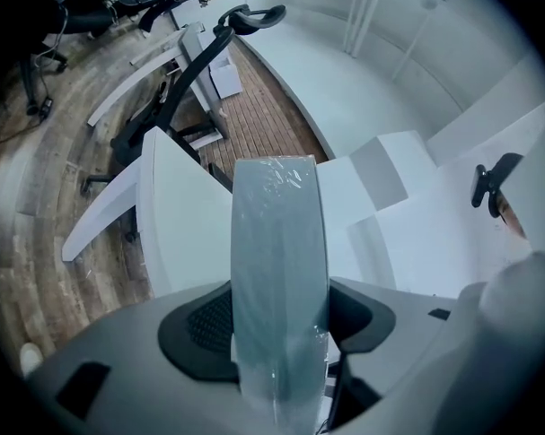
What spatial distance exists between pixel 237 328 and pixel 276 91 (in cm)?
179.7

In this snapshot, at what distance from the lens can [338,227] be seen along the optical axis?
2.302 feet

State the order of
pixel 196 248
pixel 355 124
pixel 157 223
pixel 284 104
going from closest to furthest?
pixel 157 223 → pixel 196 248 → pixel 355 124 → pixel 284 104

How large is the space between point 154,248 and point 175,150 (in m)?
0.17

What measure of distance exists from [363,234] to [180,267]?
1047 mm

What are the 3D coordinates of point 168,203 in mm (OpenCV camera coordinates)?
(-135, -18, 151)

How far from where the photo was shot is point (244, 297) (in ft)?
0.30

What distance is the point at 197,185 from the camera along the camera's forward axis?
0.25 meters

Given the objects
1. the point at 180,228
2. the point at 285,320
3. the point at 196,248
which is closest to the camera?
the point at 285,320

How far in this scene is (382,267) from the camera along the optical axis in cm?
75.7

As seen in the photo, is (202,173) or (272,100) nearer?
(202,173)

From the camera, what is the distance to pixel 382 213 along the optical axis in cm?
72.2

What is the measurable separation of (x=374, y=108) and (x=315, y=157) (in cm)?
88.0

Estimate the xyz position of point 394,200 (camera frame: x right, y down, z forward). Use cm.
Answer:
(69.9, -9.5, 61.4)

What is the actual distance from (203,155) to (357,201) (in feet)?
4.08

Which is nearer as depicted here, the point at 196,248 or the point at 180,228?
the point at 180,228

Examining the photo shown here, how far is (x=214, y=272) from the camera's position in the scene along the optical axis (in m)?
0.21

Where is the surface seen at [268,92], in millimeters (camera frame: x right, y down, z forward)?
(-55, -1341, 1141)

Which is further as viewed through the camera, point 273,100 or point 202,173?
point 273,100

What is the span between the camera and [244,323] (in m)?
0.09

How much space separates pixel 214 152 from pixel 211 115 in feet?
1.14

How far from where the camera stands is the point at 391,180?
1.985 feet

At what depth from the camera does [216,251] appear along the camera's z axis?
24.9 cm
